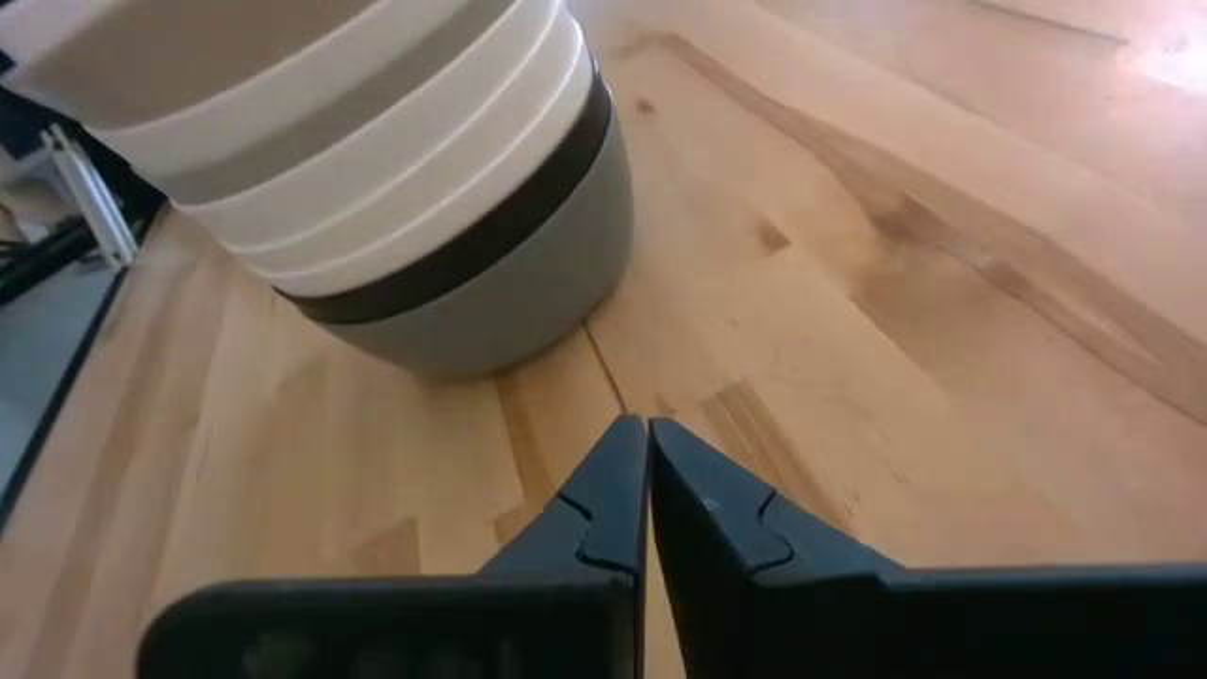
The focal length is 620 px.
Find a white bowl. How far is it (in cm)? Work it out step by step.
Location: (270, 214)
Opposite edges: (215, 234), (539, 41)
Apparent size = sqrt((539 - 215)**2 + (234 - 41)**2) = 377 px
Actual size ~ 11.7 cm
Distance from the camera = focal length * actual size / apparent size = 620 * 11.7 / 377 = 19.2 cm
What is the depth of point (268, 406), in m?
0.324
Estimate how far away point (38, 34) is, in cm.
13.8
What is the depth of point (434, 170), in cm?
17.8
